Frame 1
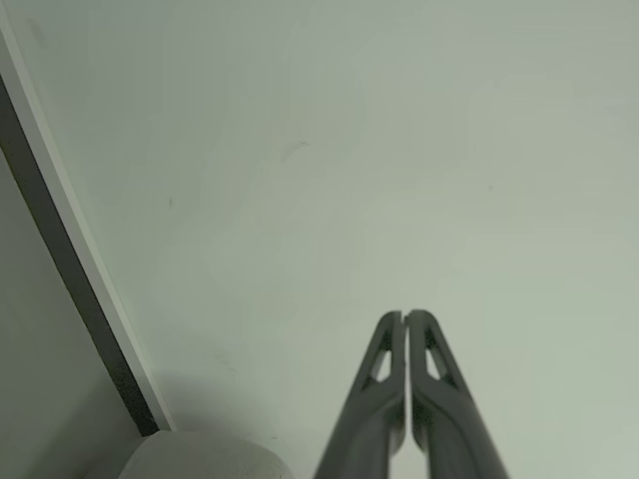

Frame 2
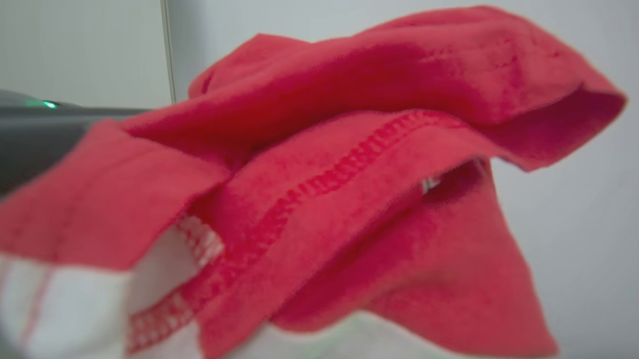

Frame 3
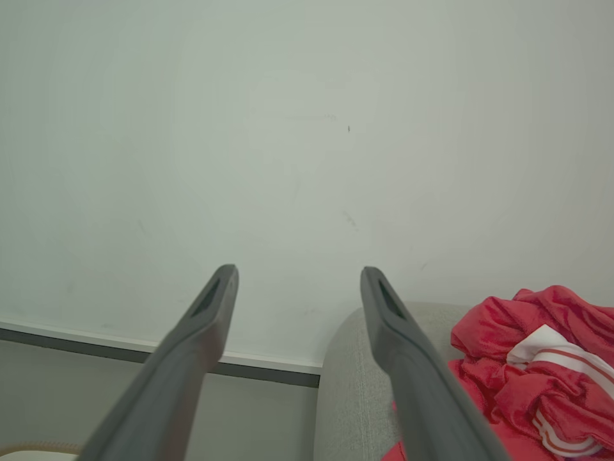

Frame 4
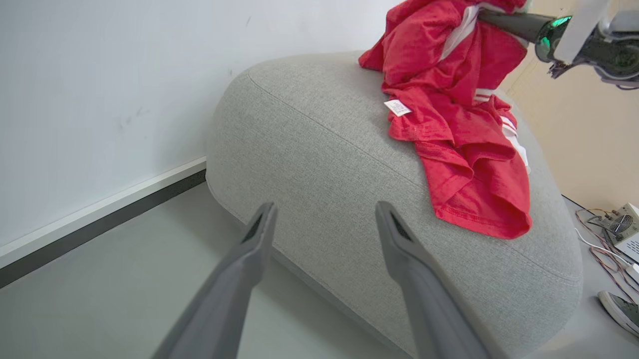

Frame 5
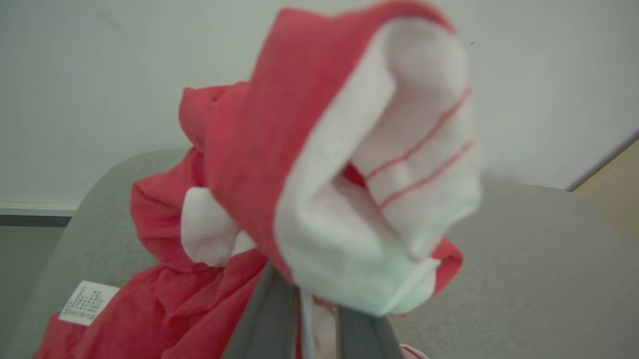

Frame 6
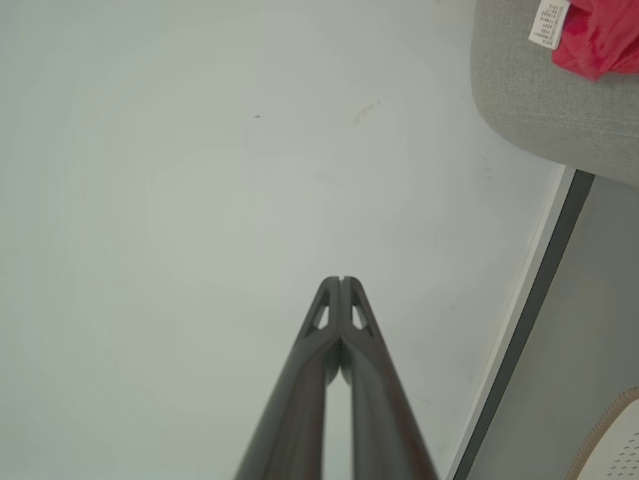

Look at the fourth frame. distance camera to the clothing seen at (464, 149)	0.28 meters
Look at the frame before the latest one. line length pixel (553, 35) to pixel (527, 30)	0.07 meters
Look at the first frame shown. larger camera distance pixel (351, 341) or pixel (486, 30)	pixel (351, 341)
